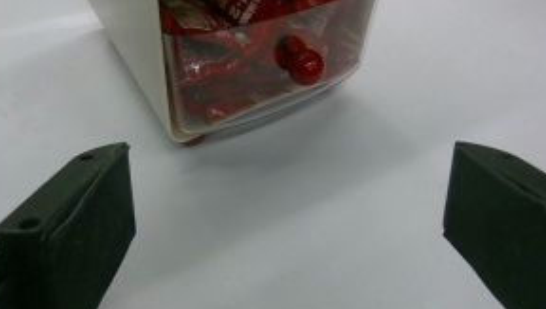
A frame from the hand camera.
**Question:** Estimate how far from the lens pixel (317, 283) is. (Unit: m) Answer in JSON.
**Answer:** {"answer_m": 0.183}

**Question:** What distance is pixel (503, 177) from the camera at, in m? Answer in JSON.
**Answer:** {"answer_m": 0.082}

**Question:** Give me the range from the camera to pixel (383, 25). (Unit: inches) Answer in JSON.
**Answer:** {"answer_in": 13.1}

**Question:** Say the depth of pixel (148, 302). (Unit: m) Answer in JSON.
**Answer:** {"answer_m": 0.172}

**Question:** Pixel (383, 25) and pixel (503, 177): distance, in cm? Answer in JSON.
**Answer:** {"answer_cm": 27.6}

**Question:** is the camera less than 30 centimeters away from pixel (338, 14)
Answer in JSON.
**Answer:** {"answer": true}

